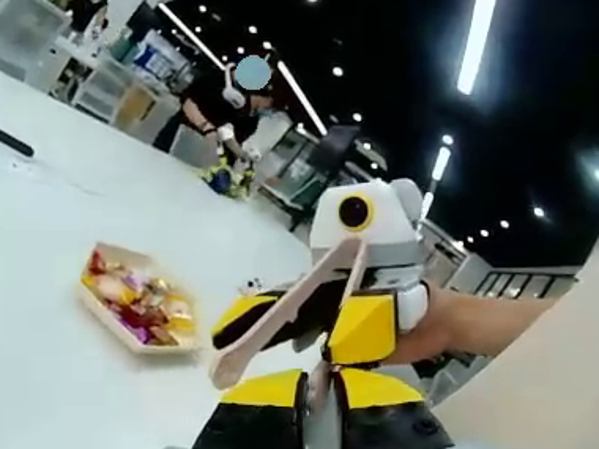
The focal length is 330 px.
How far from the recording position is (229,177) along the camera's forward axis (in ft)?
5.180

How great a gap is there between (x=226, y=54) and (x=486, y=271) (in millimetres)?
5796

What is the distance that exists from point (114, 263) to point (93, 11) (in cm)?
400.8

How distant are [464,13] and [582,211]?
2.486m

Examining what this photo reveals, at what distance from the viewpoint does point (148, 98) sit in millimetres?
3785

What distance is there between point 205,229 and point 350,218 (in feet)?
2.549

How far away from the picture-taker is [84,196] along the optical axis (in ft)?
1.843

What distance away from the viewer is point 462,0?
1964 millimetres

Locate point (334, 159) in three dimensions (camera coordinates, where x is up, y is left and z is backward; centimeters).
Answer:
(42.4, -23.2, -216.3)

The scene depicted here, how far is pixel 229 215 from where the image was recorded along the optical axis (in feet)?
4.390

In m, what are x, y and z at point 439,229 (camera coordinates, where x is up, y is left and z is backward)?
(-0.088, -2.241, -5.061)

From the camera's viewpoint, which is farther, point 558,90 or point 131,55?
point 131,55

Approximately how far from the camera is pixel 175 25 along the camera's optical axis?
459.5 centimetres

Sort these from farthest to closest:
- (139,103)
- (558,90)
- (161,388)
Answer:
(139,103)
(558,90)
(161,388)

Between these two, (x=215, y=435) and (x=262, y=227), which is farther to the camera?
(x=262, y=227)

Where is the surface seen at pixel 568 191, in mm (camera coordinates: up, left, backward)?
(334, -2916, -2759)

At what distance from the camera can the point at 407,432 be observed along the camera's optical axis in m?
0.066

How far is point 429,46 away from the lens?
277.6 cm

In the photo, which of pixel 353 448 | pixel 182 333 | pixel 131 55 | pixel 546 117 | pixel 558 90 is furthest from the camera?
pixel 131 55

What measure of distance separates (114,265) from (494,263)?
603.3 centimetres

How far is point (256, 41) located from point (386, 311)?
5.664m

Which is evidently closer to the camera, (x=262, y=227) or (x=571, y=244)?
(x=262, y=227)

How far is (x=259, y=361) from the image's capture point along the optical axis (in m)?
0.529
